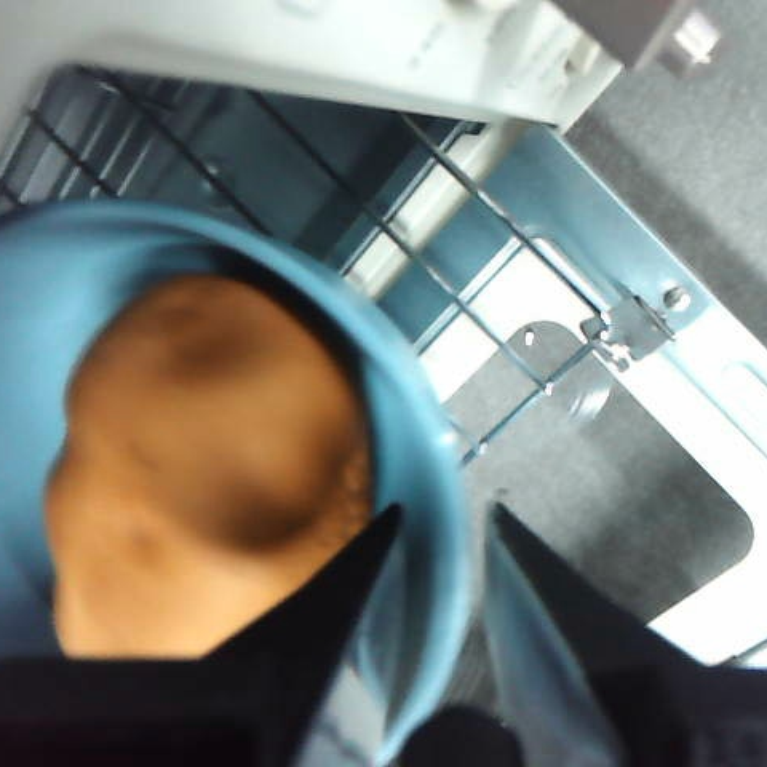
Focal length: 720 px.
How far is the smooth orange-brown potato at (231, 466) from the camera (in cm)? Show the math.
Physical size ≈ 5.8 cm
Endpoints: (53, 466), (368, 466)
Size in the image = 368 − 53 = 315 px
Depth = focal length × physical size ÷ size in the image = 720 × 5.8 ÷ 315 = 13.3 cm
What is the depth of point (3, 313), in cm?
13.3
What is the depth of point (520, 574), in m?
0.101
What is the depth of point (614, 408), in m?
0.244
